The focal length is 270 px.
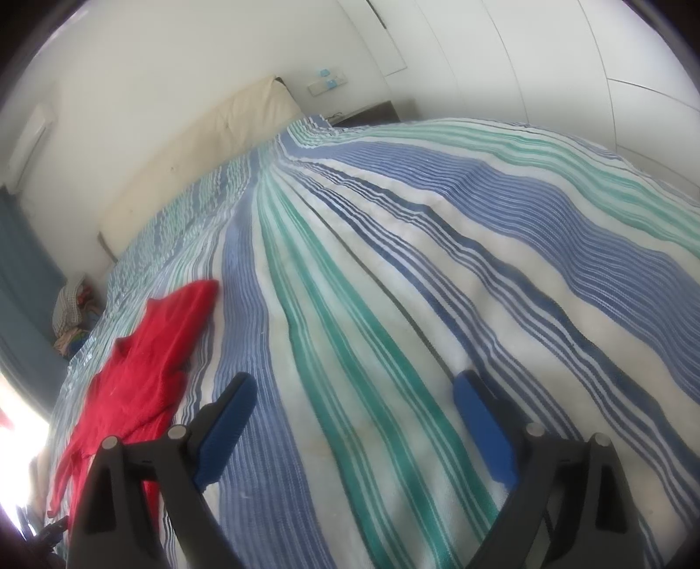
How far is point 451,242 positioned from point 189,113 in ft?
6.320

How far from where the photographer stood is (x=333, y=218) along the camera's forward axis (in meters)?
0.227

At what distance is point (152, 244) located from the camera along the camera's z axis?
3.911 feet

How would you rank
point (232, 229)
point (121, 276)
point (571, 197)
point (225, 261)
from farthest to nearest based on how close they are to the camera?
point (121, 276) > point (232, 229) > point (225, 261) > point (571, 197)

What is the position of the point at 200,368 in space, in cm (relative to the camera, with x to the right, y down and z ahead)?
(-12.2, 5.3, 18.7)

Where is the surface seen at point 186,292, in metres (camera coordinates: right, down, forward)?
(-0.204, -0.011, 0.284)

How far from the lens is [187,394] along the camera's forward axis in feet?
0.549

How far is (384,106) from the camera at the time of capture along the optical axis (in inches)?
49.00

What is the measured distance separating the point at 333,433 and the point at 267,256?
196 mm

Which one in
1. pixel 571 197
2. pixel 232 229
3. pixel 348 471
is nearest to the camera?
pixel 348 471

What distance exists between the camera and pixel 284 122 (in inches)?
50.83

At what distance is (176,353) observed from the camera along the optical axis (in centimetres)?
19.2

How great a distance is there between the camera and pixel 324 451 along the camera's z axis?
96 mm

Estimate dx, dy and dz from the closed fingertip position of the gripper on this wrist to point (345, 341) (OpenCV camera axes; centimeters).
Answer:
(-0.5, -1.6, 0.6)

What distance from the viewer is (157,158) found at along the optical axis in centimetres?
118.5

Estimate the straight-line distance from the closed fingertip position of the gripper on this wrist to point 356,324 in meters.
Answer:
0.027

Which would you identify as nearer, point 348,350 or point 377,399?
point 377,399

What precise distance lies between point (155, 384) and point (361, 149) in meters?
0.358

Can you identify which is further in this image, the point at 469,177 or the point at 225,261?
the point at 225,261

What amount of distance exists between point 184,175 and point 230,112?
468mm

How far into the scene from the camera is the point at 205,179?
4.099ft

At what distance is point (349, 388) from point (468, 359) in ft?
0.170

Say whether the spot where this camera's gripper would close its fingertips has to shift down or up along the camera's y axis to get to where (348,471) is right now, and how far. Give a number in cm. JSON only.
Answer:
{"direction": "down", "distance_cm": 2.7}

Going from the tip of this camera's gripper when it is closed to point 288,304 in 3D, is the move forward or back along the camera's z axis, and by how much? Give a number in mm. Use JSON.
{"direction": "forward", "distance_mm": 54}

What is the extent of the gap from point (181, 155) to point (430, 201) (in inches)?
67.80

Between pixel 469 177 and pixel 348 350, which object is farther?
pixel 469 177

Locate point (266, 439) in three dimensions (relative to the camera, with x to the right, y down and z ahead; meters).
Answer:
(-0.041, 0.065, 0.110)
